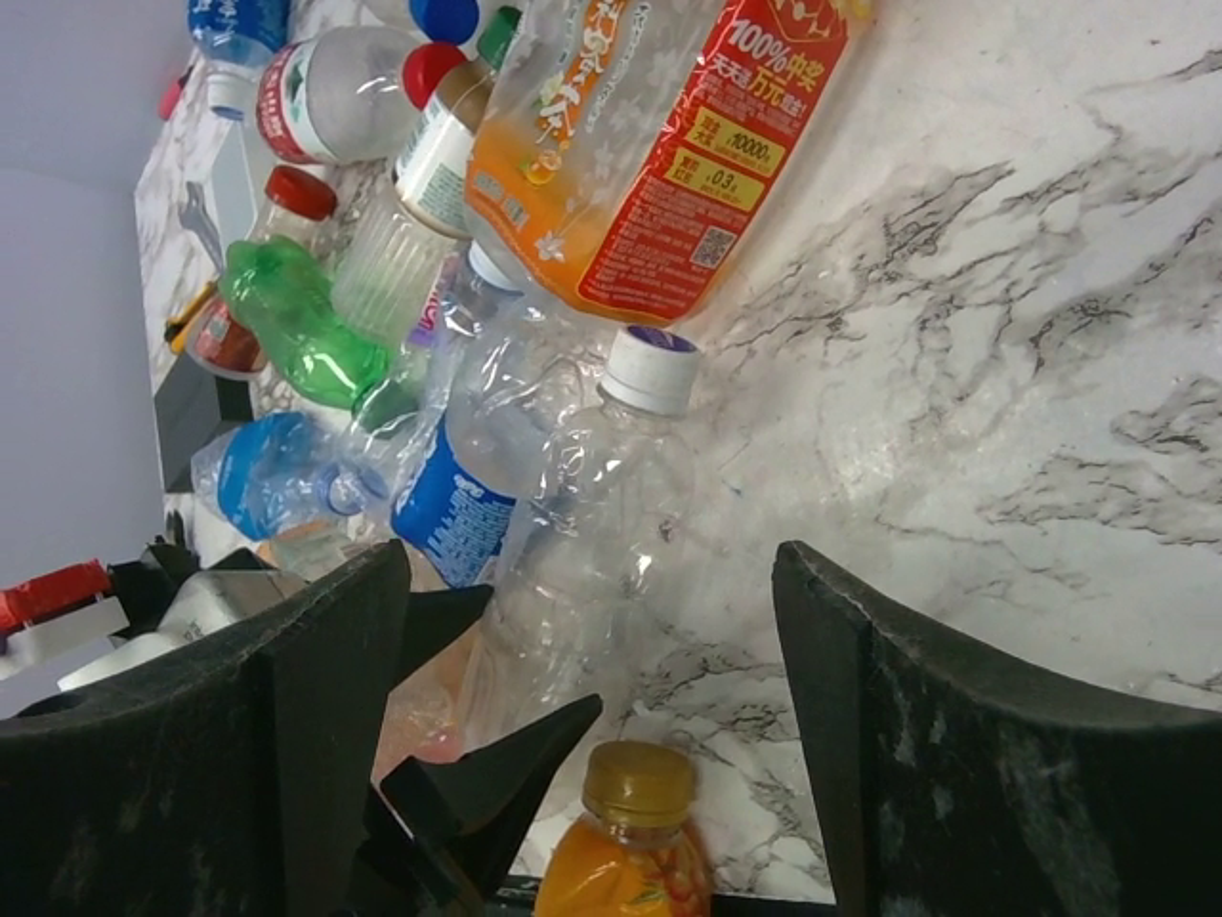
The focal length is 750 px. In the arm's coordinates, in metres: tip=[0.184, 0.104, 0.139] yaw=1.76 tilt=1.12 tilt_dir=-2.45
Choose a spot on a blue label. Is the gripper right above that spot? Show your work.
Blue label: pixel (455, 520)
Where the gripper would land: (882, 531)
Offset right in the picture ≈ -0.174 m
Offset up in the picture ≈ 0.003 m
Picture right, in the arm's axes = (cos(yaw), sin(yaw)) = (cos(1.76), sin(1.76)) = (-0.188, 0.982)
Picture up, in the arm's axes = (-sin(yaw), cos(yaw)) = (-0.982, -0.188)
Move = offset right · picture right + offset up · picture up = -0.174 · (-0.188, 0.982) + 0.003 · (-0.982, -0.188) = (0.030, -0.171) m
New position = tip + move = (0.184, 0.104) + (0.030, -0.171) = (0.214, -0.067) m
Distance to move = √(0.030² + (-0.171)²) = 0.174 m
Lined up (within 0.02 m)? 0.174 ≥ 0.02, so no
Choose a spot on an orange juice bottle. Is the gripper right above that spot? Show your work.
Orange juice bottle: pixel (642, 128)
Where the gripper would land: (882, 531)
Offset right in the picture ≈ -0.037 m
Offset up in the picture ≈ 0.122 m
Picture right, in the arm's axes = (cos(yaw), sin(yaw)) = (cos(1.76), sin(1.76)) = (-0.188, 0.982)
Picture up, in the arm's axes = (-sin(yaw), cos(yaw)) = (-0.982, -0.188)
Move = offset right · picture right + offset up · picture up = -0.037 · (-0.188, 0.982) + 0.122 · (-0.982, -0.188) = (-0.113, -0.059) m
New position = tip + move = (0.184, 0.104) + (-0.113, -0.059) = (0.071, 0.045) m
Distance to move = √((-0.113)² + (-0.059)²) = 0.127 m
Lined up (within 0.02 m)? 0.127 ≥ 0.02, so no
